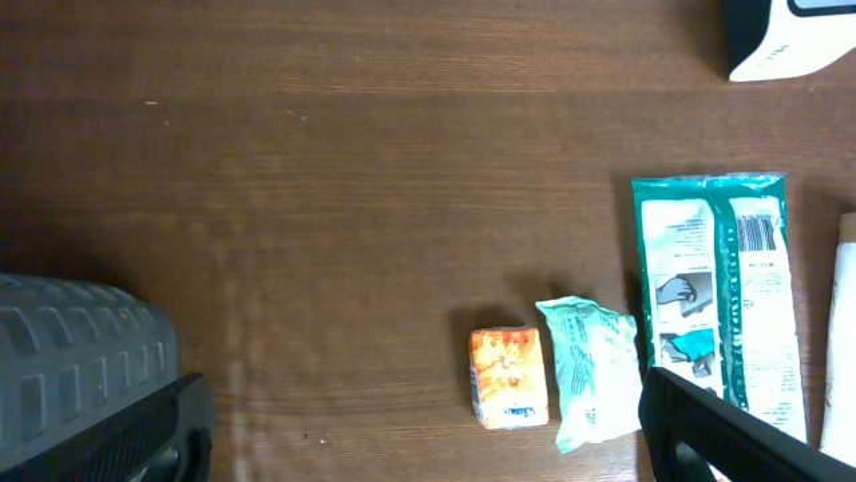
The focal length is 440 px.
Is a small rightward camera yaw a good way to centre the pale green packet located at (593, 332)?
yes
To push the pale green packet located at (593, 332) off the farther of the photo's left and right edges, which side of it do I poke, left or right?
right
